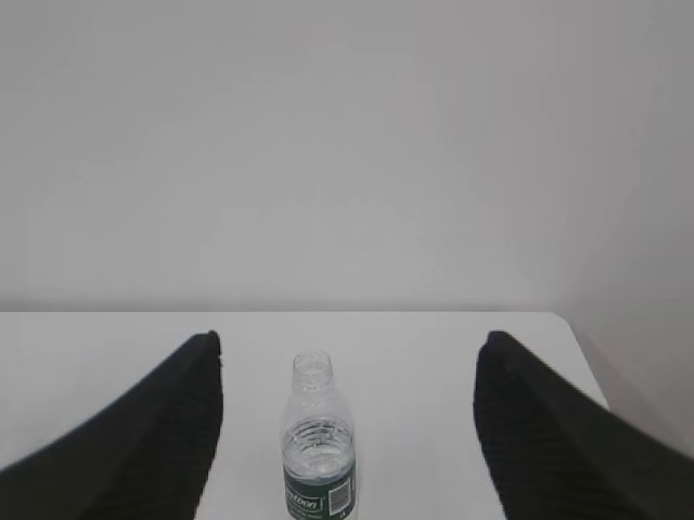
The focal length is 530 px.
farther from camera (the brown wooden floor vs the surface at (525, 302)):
can't see any brown wooden floor
the bottle depth (from camera):
16.4 in
